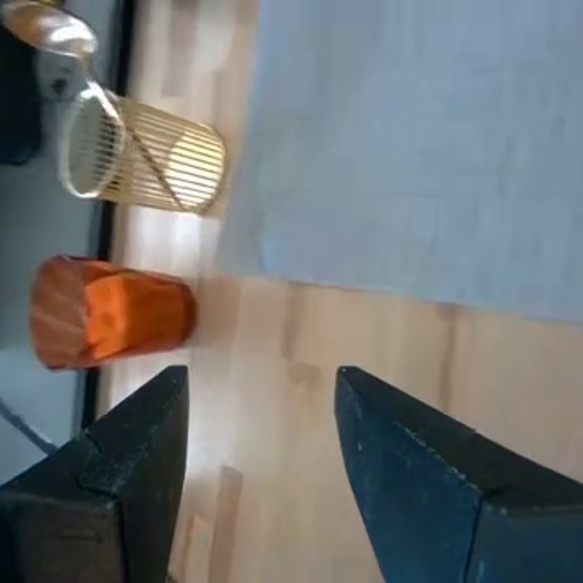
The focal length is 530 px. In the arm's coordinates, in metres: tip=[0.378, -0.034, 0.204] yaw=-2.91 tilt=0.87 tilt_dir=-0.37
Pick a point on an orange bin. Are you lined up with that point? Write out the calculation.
Orange bin: pixel (110, 313)
Going straight down, the gripper lands at: (532, 364)
Error right in the image ≈ -0.250 m
Error up in the image ≈ 0.034 m
Image right, in the arm's axes = (cos(yaw), sin(yaw)) = (cos(-2.91), sin(-2.91)) = (-0.973, -0.230)
Image up, in the arm's axes = (-sin(yaw), cos(yaw)) = (0.230, -0.973)
Move = error right × image right + error up × image up = -0.250 × (-0.973, -0.230) + 0.034 × (0.230, -0.973) = (0.251, 0.024) m
New position = tip + move = (0.378, -0.034) + (0.251, 0.024) = (0.629, -0.010) m
Distance to move = √(0.251² + 0.024²) = 0.252 m
Lined up (within 0.02 m)? 0.252 ≥ 0.02, so no
